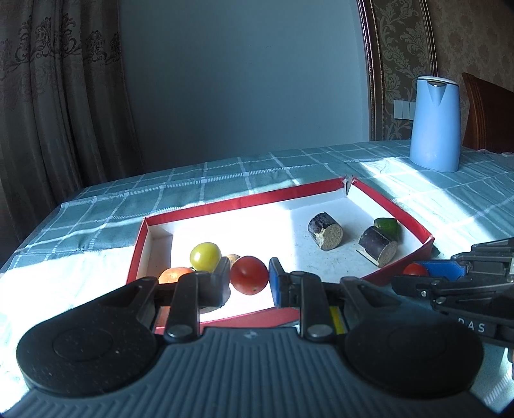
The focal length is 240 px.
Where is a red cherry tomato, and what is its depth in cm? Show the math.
Pixel: (249, 272)
Opposite edges: (241, 292), (257, 258)
Size in pixels = √((257 - 241)² + (292 - 258)²) = 38 px
Real size ≈ 2.4 cm
Depth = focal length · real size / size in pixels = 240 · 2.4 / 38 = 15.2 cm
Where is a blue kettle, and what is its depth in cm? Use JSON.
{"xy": [436, 125], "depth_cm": 42.3}
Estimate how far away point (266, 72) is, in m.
1.016
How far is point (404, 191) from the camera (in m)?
0.370
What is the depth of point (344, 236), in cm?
28.7
